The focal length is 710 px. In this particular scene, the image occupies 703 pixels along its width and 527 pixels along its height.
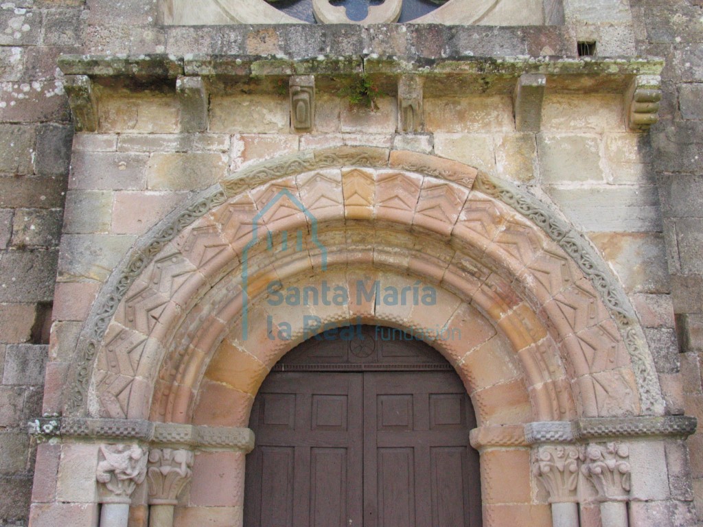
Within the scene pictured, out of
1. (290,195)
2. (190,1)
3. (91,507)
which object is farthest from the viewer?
(190,1)

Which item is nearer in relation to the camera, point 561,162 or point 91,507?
point 91,507

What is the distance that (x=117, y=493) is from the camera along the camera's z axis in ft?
12.7

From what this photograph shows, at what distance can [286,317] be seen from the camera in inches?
187

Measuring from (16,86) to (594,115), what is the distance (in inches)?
161

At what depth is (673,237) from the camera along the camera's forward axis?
189 inches

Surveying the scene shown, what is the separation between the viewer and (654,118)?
453 centimetres

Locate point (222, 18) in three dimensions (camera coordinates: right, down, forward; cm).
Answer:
(-98, -186, 541)

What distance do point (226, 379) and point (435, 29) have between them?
2.67 metres

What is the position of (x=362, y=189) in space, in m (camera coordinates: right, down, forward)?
(0.07, -0.47, 4.50)

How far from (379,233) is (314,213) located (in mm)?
478

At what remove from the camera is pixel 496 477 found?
173 inches

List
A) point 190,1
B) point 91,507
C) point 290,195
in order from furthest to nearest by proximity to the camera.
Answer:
point 190,1, point 290,195, point 91,507

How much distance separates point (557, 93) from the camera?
4.65m

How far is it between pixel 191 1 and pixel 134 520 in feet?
12.1

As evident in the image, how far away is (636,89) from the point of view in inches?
176

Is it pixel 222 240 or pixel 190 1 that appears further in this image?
pixel 190 1

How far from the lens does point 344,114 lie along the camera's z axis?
15.3 ft

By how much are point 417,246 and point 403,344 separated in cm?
71

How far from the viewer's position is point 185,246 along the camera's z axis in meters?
4.32

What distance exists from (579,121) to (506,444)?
2127 millimetres

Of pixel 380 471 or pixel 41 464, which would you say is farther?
pixel 380 471

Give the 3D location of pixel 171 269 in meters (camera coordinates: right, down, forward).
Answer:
(-1.08, 0.04, 4.29)
